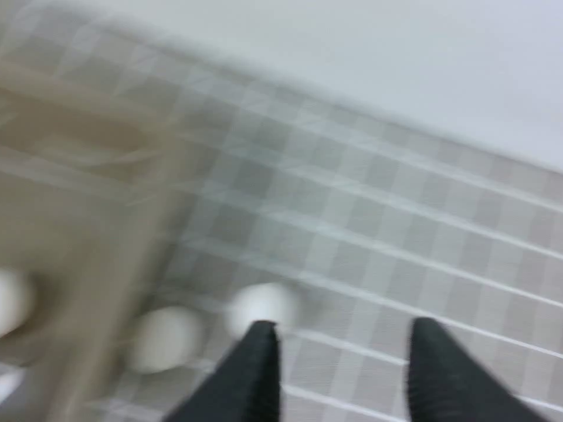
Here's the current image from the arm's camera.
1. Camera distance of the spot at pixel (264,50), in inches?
~16.0in
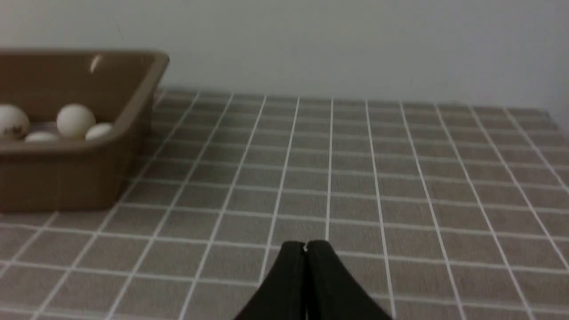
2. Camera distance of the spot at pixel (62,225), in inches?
~14.9in
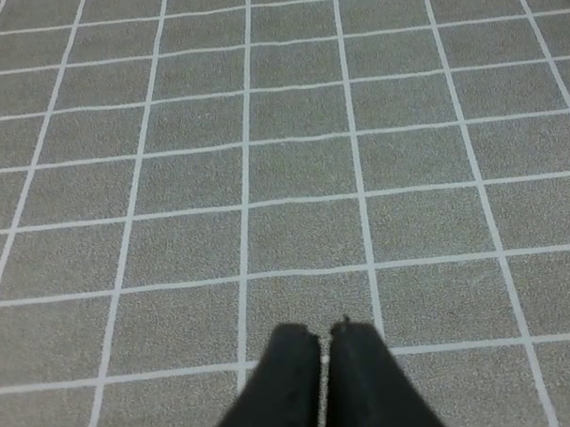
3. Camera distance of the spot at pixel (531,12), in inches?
~16.7in
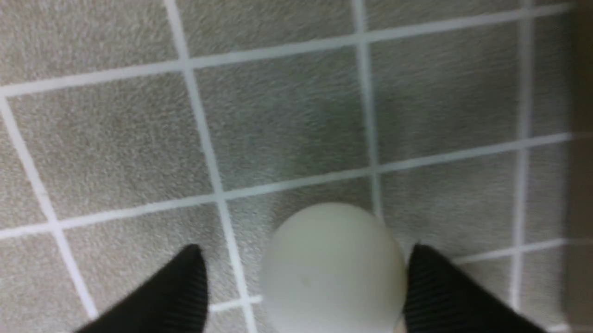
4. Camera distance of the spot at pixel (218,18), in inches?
~4.0in
